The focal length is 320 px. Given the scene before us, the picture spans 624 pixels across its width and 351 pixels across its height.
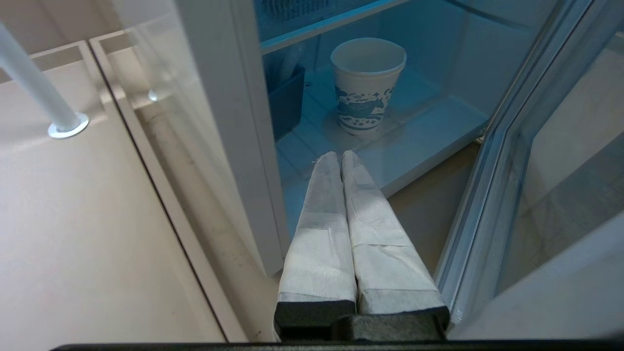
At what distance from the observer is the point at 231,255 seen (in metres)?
0.379

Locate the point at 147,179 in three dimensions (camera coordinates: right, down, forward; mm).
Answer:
(-231, -1, 443)

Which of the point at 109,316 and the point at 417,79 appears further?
the point at 417,79

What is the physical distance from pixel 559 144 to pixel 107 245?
1.885 feet

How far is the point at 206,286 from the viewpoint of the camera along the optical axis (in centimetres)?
33.9

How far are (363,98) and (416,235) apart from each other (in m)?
0.177

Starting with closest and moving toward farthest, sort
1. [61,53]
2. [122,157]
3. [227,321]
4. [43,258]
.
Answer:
1. [227,321]
2. [43,258]
3. [122,157]
4. [61,53]

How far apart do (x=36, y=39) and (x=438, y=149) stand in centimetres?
70.5

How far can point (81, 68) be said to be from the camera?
0.600m

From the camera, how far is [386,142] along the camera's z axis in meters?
0.414

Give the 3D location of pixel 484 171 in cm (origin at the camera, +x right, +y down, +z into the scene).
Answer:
(22.3, -1.1, 41.3)

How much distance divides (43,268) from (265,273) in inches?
10.98

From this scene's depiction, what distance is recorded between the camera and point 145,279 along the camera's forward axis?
0.363m

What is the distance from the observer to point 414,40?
17.58 inches

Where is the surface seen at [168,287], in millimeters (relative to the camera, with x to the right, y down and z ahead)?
(-163, 121, 357)

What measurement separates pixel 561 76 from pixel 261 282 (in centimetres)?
39.5

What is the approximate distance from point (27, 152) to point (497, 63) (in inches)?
26.87

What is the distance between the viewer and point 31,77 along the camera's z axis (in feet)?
1.402

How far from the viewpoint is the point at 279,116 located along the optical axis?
38.8 cm

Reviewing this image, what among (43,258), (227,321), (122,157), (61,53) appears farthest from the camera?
(61,53)

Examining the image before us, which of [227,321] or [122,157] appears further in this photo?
[122,157]

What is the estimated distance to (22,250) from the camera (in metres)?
0.393

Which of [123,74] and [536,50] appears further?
[123,74]
